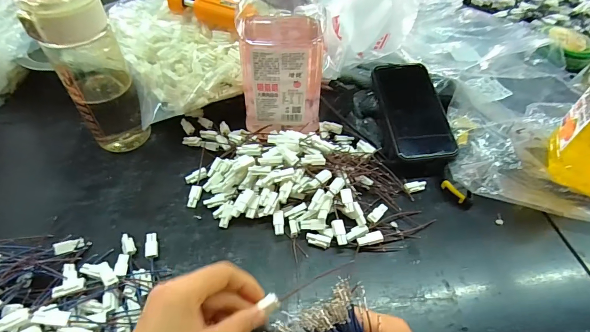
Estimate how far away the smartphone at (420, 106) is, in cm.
44.1
